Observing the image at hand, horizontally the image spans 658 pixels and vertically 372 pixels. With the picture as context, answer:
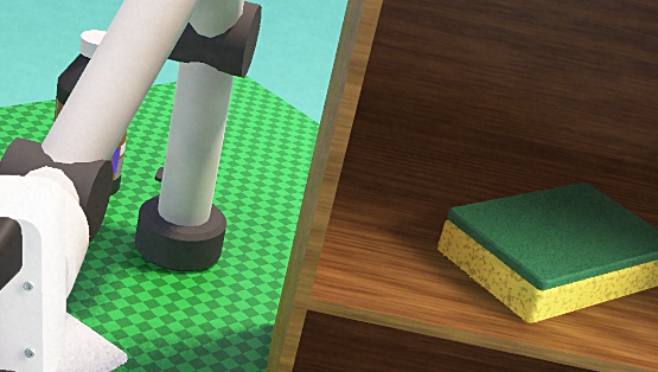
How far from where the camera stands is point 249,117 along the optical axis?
3.509ft

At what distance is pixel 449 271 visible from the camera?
51.4cm

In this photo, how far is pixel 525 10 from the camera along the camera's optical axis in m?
0.642

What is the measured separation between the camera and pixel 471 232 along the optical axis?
0.506m

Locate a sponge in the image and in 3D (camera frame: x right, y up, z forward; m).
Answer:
(556,250), at (0.110, -0.031, 0.502)

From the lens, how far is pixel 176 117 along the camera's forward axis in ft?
2.478

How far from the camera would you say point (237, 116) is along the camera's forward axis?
1.066 meters

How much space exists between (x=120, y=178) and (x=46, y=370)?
418 mm

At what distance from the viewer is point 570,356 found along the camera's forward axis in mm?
474

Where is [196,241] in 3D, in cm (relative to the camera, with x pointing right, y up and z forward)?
(-10.1, -4.2, 78.2)

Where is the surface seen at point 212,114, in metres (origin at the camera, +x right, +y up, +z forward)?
(-0.085, 0.052, 0.748)

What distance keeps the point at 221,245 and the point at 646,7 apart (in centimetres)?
36.1

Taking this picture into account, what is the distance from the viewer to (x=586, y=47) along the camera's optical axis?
651 millimetres
